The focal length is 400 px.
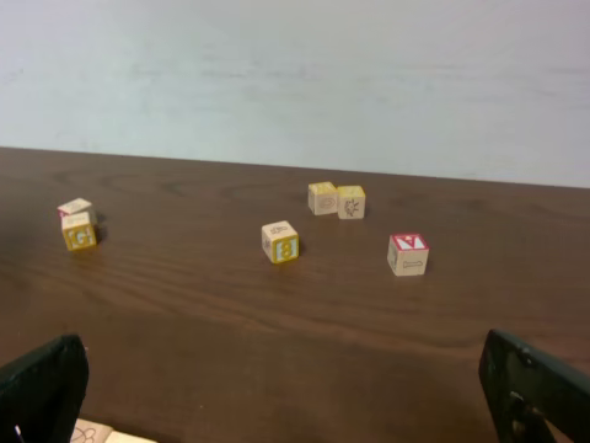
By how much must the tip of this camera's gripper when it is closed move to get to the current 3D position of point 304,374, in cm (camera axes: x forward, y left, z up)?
(20.0, -1.1, -7.8)

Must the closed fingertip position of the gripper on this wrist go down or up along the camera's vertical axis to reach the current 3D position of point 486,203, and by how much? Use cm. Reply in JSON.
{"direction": "up", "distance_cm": 5.7}

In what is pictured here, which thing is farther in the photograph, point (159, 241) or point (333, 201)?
point (333, 201)

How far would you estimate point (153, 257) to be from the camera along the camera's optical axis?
423mm

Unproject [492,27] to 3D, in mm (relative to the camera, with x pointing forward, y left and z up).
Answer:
(485, -235, 232)

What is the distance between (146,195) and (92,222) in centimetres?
9.6

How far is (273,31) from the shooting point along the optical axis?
1.768 feet

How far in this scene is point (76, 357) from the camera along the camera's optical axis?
0.292 ft

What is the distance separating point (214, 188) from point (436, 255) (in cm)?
31.0

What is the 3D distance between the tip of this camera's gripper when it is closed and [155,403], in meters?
0.222

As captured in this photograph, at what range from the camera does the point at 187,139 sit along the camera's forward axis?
647 mm

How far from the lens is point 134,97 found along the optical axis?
634 millimetres

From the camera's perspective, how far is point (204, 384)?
0.287m

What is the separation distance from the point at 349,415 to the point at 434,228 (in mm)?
266

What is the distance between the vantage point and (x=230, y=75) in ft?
1.905

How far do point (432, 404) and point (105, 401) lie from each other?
22.7 cm

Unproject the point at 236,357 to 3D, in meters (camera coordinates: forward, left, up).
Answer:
(0.308, 0.046, -0.105)

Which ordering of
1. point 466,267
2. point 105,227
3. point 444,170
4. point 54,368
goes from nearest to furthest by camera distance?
1. point 54,368
2. point 466,267
3. point 105,227
4. point 444,170

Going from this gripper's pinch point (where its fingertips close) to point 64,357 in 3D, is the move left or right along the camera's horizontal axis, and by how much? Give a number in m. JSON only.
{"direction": "left", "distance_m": 0.045}

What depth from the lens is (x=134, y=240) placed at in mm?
453

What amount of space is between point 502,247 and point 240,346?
0.970 ft

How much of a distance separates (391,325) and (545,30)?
400 mm

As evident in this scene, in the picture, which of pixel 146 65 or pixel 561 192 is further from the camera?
pixel 146 65

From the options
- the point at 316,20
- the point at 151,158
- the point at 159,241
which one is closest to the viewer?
the point at 159,241

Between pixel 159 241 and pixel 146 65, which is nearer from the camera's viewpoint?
pixel 159 241

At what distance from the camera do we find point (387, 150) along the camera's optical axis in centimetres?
58.3

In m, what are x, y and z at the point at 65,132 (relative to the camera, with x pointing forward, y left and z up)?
(0.697, 0.415, 0.161)
